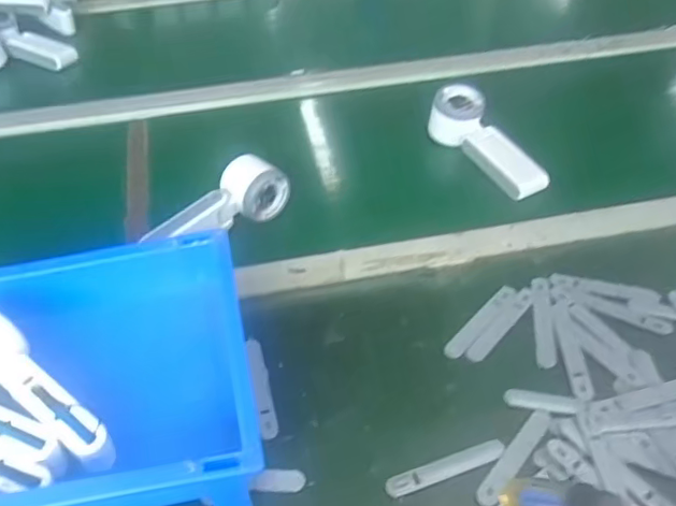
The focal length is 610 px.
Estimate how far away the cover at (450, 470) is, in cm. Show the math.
Edge pixels: (386, 491), (505, 446)
Physical size ~ 9.4 cm
Size in the image = sqrt((505 - 386)**2 + (491 - 446)**2) = 127 px
Depth = focal length * physical size / size in the image = 610 * 9.4 / 127 = 45.1 cm
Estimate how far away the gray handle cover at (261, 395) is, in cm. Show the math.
Edge pixels: (254, 339), (272, 439)
Physical size ~ 8.3 cm
Size in the image = sqrt((272 - 254)**2 + (439 - 339)**2) = 102 px
Depth = focal length * physical size / size in the image = 610 * 8.3 / 102 = 49.6 cm
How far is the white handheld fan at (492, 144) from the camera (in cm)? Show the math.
Edge pixels: (436, 91), (525, 198)
Physical size ~ 15.9 cm
Size in the image = sqrt((525 - 436)**2 + (198 - 91)**2) = 139 px
Depth = focal length * physical size / size in the image = 610 * 15.9 / 139 = 69.8 cm
